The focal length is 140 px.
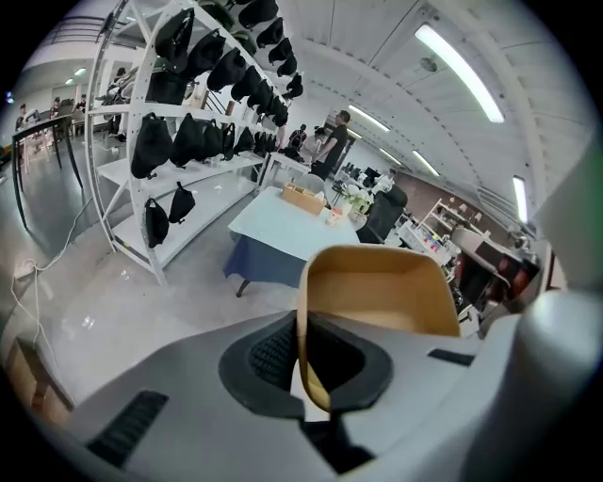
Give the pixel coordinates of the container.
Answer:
(386, 292)

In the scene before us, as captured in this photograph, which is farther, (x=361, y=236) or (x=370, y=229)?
(x=361, y=236)

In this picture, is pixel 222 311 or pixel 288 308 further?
pixel 288 308

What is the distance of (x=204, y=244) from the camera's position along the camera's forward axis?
3.808 feet

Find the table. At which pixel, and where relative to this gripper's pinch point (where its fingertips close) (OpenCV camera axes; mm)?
(272, 226), offset (-138, -123, 554)

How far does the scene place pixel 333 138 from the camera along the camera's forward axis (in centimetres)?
187.6

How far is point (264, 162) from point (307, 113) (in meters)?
3.768

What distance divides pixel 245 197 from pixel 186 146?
1.694 m

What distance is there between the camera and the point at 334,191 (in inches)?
207.42

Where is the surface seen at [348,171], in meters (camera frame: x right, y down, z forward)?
(1.945, -2.819, 5.291)

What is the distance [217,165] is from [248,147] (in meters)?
0.308

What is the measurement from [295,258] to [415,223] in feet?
19.163

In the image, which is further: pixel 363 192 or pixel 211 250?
pixel 211 250

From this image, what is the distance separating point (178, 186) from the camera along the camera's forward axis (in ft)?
1.980

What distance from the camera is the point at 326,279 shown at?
155 mm

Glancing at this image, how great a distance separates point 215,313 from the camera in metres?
0.805

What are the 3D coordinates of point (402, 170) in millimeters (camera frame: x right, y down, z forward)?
(4539, -3115, 5130)

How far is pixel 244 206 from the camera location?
1894 mm

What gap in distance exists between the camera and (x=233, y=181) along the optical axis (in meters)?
1.982
